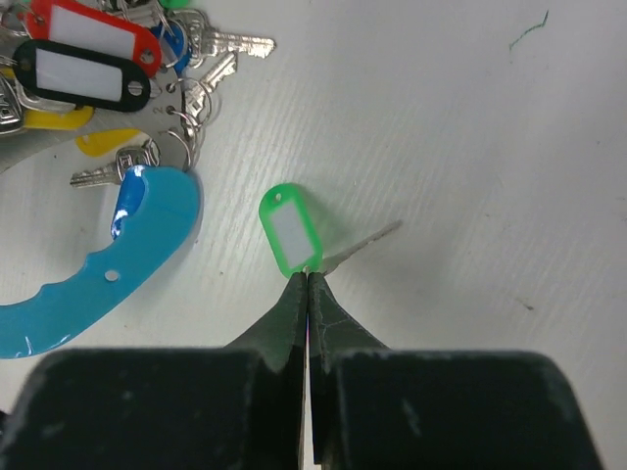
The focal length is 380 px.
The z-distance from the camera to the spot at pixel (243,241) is 19 centimeters.
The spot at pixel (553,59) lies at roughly 14 centimeters from the camera.
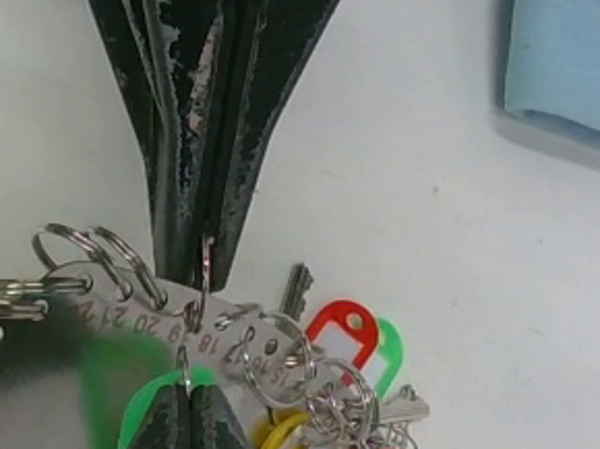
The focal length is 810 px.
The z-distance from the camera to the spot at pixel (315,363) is 20 centimeters.
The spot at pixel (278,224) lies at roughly 27 centimeters from the camera.
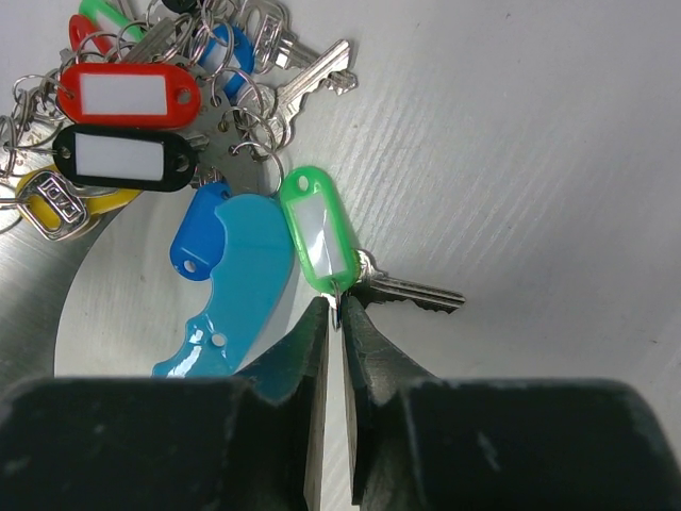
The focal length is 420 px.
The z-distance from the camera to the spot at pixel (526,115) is 12 centimeters.
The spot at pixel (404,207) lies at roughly 14 centimeters from the camera.
